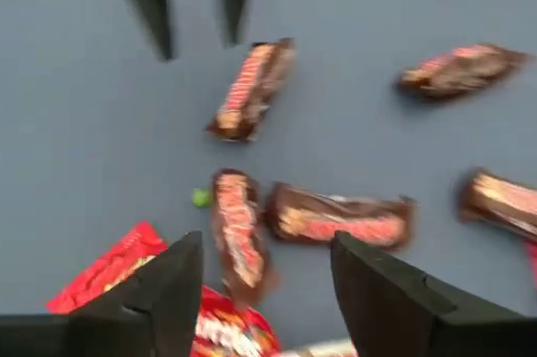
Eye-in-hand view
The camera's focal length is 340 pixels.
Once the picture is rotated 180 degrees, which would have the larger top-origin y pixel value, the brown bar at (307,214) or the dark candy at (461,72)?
the dark candy
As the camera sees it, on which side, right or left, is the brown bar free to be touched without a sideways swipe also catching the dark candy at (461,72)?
left
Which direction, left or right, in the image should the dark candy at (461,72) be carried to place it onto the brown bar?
left
